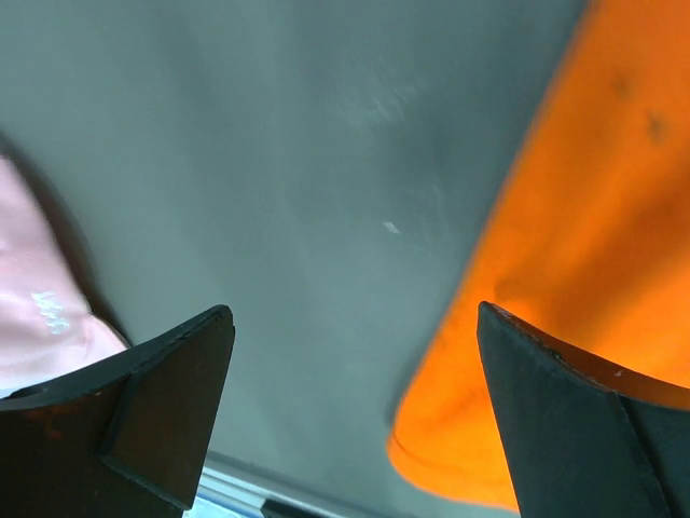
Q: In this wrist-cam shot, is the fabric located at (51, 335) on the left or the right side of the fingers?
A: The fabric located at (51, 335)? left.
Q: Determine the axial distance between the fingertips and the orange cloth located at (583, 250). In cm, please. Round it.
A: Looks like 1 cm.
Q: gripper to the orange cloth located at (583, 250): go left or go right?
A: My answer: right.
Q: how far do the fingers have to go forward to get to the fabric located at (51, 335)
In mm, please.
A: 67 mm in the pointing direction.
